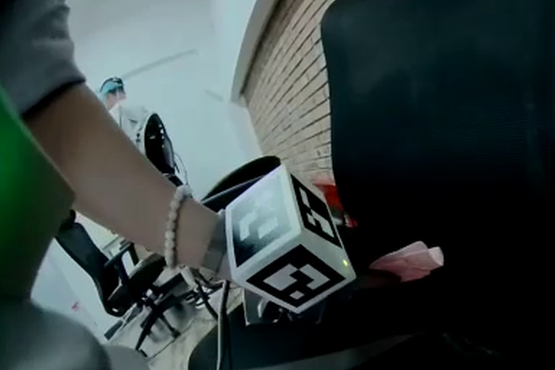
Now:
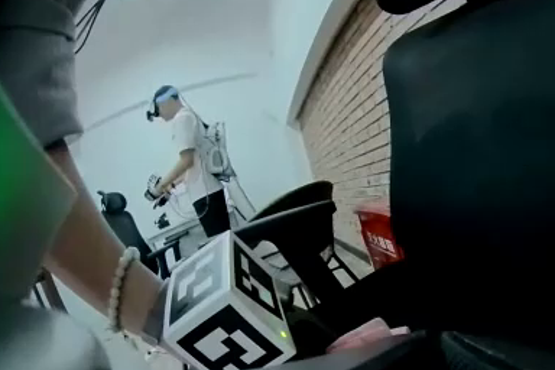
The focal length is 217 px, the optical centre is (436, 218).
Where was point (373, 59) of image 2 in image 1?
[315, 24]
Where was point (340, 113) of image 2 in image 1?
[284, 83]
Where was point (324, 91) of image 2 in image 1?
[267, 62]
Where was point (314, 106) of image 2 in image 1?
[258, 78]
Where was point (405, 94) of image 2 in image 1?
[345, 56]
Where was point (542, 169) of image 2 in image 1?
[483, 126]
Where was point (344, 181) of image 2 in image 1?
[294, 155]
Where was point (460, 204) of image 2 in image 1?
[403, 166]
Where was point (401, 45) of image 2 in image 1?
[339, 5]
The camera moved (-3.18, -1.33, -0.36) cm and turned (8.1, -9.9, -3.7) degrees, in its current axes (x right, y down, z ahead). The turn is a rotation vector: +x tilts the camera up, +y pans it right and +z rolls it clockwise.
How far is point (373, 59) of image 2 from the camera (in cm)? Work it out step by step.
Same point in image 1: (315, 24)
Lens distortion: too large to triangulate
Depth by eye ~ 81.4 cm
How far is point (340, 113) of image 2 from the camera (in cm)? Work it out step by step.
Same point in image 1: (284, 83)
Lens distortion: too large to triangulate
Depth by eye ~ 121.1 cm
